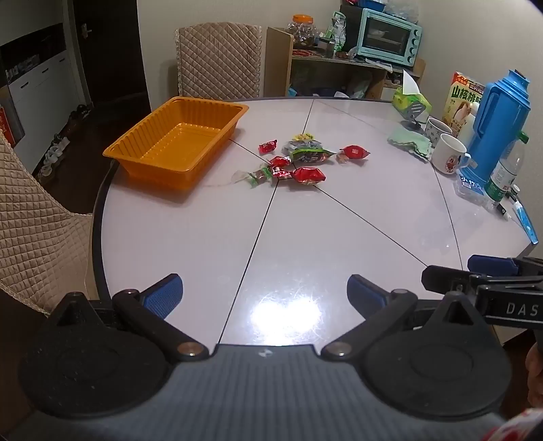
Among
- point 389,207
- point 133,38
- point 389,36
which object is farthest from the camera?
point 133,38

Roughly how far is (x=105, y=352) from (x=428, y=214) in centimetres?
54.5

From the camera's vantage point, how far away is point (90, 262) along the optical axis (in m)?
0.337

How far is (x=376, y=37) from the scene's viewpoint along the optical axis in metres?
1.069

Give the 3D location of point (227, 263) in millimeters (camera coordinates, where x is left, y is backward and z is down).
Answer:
(53, -355, 70)

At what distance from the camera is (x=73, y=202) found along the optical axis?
1.400 m

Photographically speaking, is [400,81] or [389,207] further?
[400,81]

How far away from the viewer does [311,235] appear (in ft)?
1.300

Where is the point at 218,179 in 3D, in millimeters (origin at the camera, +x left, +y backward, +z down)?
(87, -472, -66)

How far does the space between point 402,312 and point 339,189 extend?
1.385ft

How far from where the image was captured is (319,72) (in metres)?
1.452

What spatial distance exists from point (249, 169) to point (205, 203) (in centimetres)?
12.1

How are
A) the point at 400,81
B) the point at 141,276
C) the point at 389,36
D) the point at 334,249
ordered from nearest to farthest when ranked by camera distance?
the point at 141,276
the point at 334,249
the point at 389,36
the point at 400,81

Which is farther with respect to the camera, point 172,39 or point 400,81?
point 400,81

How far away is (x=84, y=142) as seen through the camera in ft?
6.172

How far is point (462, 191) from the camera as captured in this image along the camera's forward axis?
1.587 ft

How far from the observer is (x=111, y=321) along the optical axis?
0.077 metres

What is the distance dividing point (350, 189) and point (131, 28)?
2.945m

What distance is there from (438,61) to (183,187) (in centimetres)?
152.9

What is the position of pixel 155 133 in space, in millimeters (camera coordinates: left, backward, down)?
(257, -536, -192)

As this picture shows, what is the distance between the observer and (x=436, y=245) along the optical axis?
1.282ft

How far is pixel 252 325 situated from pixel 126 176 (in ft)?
1.283

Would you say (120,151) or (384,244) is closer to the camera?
(384,244)
